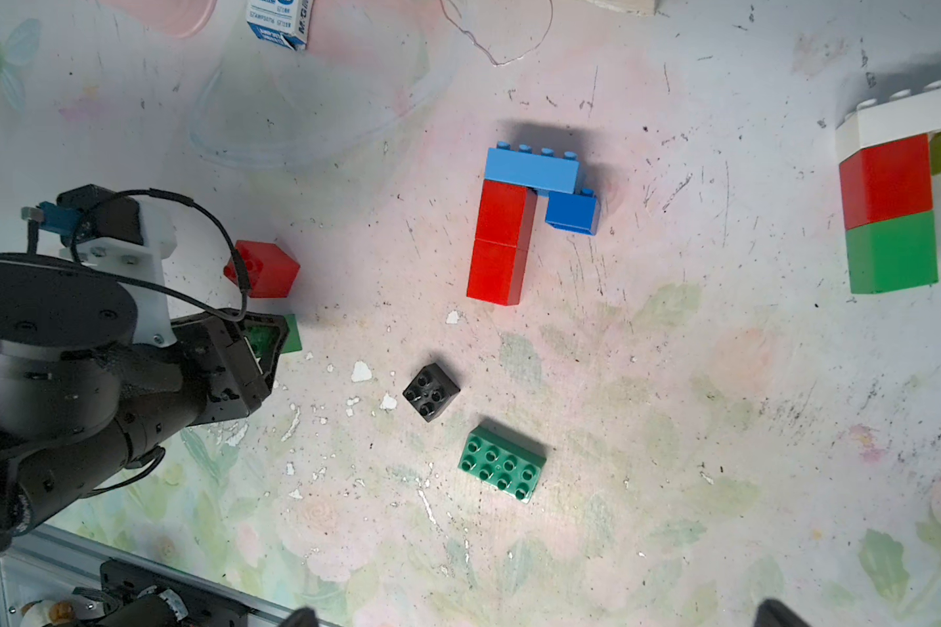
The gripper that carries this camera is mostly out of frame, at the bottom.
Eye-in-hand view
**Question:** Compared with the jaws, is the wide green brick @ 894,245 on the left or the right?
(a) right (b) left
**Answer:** a

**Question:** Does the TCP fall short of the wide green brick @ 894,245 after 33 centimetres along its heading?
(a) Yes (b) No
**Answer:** b

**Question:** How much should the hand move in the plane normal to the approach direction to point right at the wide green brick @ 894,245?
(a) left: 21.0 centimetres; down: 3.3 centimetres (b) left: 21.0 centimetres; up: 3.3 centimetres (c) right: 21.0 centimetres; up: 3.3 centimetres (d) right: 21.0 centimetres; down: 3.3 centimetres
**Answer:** c

